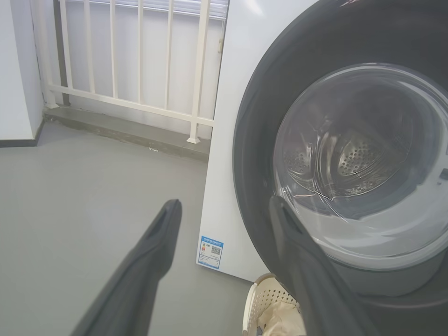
Question: How wide is the blue label at (x=211, y=252), for grasping purposes?
Answer: 64 mm

Question: What's the distance to the blue label at (x=211, y=252) from the camera position?
Answer: 642 mm

Question: Camera-to-door at (x=255, y=139) range?
Answer: 468 mm

